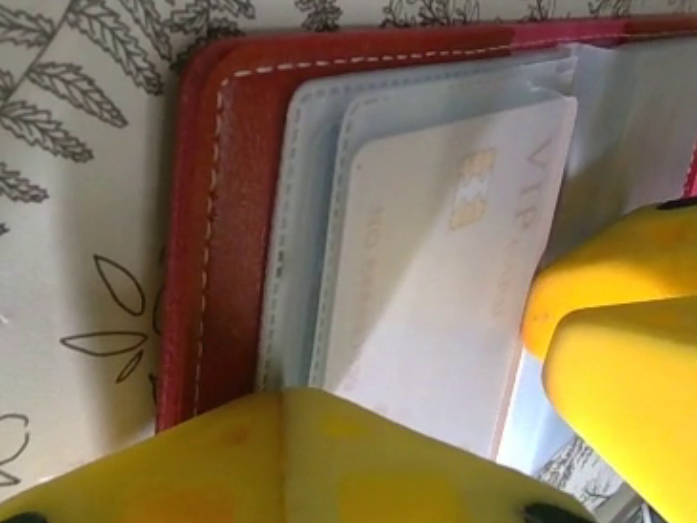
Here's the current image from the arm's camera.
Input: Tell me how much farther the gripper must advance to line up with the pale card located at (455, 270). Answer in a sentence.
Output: The gripper's remaining advance to be level with the pale card located at (455, 270) is 25 mm.
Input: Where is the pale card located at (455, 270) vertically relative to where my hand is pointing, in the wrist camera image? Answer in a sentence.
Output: The TCP, moving up or down in the tool frame to center on the pale card located at (455, 270), needs to go 7 mm up.
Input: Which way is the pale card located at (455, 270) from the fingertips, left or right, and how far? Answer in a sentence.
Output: Laterally, the pale card located at (455, 270) lies away from the gripper tips by 26 mm right.
